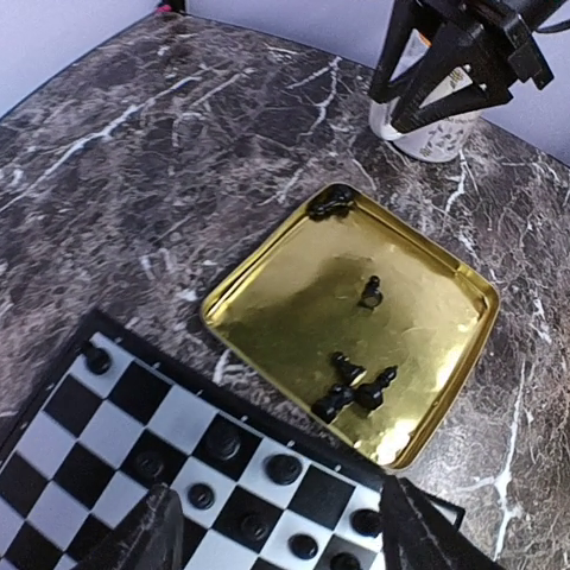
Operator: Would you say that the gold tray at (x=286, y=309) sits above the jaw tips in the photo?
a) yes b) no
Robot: a
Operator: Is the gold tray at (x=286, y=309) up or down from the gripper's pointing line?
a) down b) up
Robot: a
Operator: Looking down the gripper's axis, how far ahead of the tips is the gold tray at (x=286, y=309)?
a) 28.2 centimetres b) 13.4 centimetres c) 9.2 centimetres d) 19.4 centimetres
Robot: d
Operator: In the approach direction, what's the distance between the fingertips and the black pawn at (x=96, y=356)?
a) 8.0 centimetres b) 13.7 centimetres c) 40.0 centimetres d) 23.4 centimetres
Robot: b
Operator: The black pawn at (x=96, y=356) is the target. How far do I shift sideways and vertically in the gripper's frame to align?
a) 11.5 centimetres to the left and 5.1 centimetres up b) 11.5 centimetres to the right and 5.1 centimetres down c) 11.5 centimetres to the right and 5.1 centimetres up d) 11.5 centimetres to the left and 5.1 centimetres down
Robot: d
